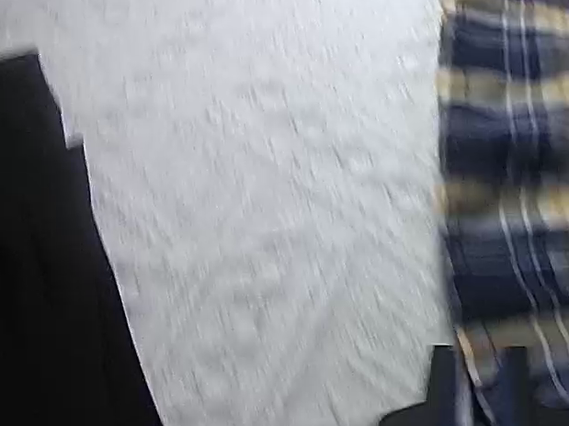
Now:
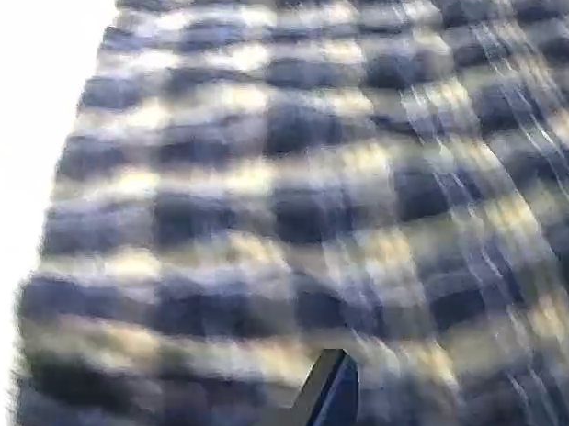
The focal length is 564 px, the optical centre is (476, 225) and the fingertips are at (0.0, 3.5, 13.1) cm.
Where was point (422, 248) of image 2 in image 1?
out of view
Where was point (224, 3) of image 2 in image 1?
out of view
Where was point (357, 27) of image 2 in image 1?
out of view
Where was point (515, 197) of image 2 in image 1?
out of view
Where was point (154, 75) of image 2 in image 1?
[547, 23]
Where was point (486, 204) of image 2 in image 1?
out of view
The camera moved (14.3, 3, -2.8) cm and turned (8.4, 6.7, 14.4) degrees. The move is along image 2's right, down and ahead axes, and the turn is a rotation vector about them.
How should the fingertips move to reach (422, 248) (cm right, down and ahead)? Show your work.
In image 1: out of view, so can't triangulate
Depth ≈ 19.1 cm
Right of the camera = (x - centre x) · depth / focal length = (422 - 476) · 19.1 / 564 = -1.8 cm
Down from the camera = (y - centre y) · depth / focal length = (248 - 225) · 19.1 / 564 = 0.8 cm
Offset = (right, down, depth) - fingertips = (-1.8, 0.8, 19.1) - (0.0, 3.5, 13.1) = (-1.8, -2.7, 6.0) cm
Is that point where the fingertips would close? no
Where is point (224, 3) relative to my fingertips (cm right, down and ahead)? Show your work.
In image 1: out of view, so can't triangulate
Depth ≈ 27.3 cm
Right of the camera ≈ -14.0 cm
Down from the camera ≈ -12.4 cm
Offset = (right, down, depth) - fingertips = (-14.0, -12.4, 27.3) - (0.0, 3.5, 13.1) = (-14.0, -15.9, 14.2) cm
Is that point where the fingertips would close? no
